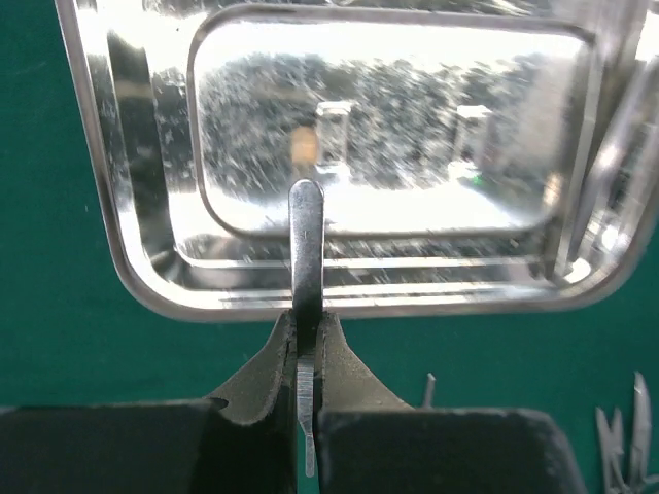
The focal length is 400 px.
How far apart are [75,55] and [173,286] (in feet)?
0.326

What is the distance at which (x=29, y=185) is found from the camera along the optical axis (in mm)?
164

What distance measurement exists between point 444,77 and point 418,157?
0.110ft

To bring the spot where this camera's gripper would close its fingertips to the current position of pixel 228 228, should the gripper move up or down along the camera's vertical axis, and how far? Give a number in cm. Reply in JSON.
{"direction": "up", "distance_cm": 3.4}

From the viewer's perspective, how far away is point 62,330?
19.4cm

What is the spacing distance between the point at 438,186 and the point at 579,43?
0.259ft

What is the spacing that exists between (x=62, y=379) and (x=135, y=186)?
117 millimetres

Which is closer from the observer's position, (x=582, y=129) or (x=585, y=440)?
(x=582, y=129)

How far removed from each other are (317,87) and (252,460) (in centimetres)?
14.3

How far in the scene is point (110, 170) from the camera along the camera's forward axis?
0.163 metres

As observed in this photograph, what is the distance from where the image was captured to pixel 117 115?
0.509 ft

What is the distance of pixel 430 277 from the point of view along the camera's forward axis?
0.199 m

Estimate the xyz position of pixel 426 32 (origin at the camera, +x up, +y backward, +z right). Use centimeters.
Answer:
(8.4, -15.4, 3.5)

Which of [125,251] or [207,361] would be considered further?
[207,361]

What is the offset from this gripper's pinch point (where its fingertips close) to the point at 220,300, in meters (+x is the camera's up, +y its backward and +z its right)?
(0.001, -0.045, -0.047)

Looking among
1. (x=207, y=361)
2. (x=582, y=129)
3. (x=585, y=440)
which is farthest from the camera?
(x=585, y=440)

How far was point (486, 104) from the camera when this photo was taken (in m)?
0.168

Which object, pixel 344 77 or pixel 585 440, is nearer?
pixel 344 77

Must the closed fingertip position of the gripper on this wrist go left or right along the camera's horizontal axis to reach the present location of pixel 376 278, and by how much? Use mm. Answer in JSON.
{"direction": "right", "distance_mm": 28}

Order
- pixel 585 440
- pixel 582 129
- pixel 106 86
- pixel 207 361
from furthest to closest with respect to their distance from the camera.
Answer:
pixel 585 440 > pixel 207 361 > pixel 582 129 > pixel 106 86

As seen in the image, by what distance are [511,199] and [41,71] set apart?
200mm

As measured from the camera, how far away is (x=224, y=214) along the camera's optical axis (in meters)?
0.177

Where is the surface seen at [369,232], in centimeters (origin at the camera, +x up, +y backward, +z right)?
(0.9, -18.7, 1.5)

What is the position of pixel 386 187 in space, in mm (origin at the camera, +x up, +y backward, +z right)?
(28, -179, 22)

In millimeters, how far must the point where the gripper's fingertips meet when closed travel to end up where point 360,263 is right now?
52

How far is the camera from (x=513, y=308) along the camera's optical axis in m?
0.209

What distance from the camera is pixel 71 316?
0.628 ft
